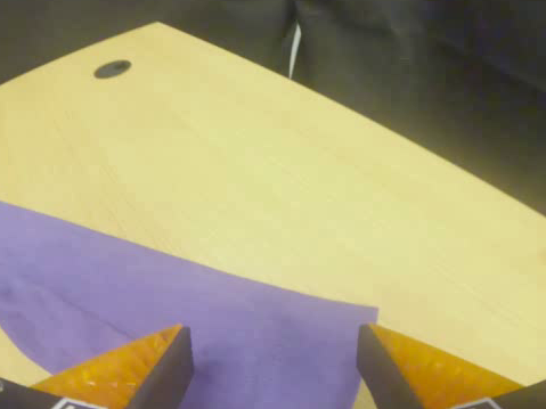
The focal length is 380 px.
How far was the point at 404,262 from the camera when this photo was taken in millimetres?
239

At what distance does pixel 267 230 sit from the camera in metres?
0.273

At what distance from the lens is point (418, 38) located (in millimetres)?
438

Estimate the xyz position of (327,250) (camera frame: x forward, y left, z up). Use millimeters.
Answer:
(257, -39, -37)

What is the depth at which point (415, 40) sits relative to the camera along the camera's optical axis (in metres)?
0.443

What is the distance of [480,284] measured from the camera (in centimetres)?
21.9

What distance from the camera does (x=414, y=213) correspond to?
10.56 inches

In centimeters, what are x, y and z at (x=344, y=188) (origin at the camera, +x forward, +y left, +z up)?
(29.5, -5.9, 1.4)

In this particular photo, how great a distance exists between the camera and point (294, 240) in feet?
0.870

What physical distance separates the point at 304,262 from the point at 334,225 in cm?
4.2

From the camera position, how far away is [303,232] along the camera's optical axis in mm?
269

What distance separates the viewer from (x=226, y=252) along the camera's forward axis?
262 millimetres

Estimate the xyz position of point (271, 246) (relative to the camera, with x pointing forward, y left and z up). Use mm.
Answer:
(264, 1, -35)
